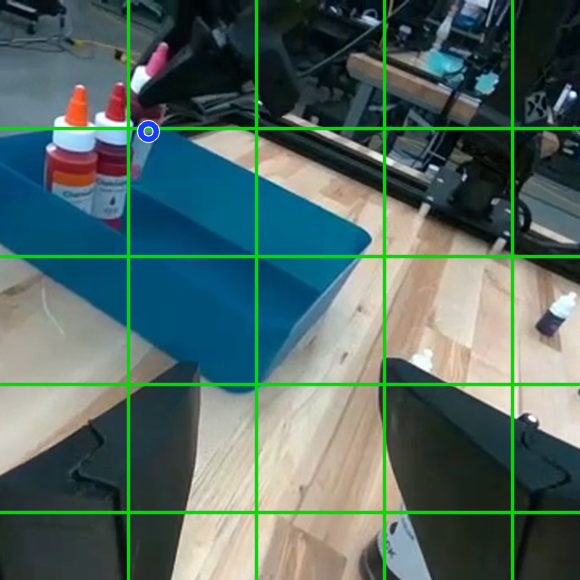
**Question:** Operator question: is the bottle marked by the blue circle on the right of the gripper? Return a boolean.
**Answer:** false

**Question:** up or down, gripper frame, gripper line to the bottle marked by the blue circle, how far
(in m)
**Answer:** up by 0.036

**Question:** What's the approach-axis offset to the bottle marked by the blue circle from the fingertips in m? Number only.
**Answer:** 0.330

